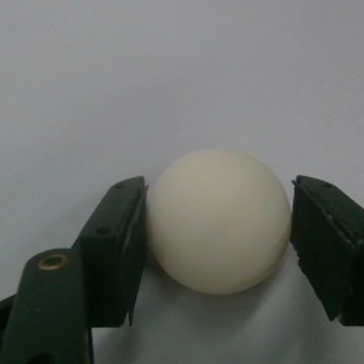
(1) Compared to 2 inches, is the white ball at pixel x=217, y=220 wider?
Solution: nope
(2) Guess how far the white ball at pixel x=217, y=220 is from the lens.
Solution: 2.9 inches
